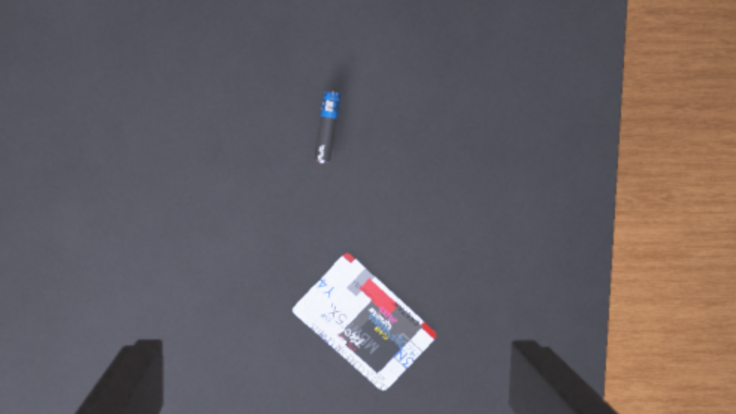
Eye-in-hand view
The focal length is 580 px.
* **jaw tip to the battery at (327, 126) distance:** 0.25 m
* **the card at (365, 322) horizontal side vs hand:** Right
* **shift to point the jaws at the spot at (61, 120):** Left 0.16 m, up 0.05 m
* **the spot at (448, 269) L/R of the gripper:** Right
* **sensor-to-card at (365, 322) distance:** 0.39 m
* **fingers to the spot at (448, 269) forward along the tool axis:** 0.26 m
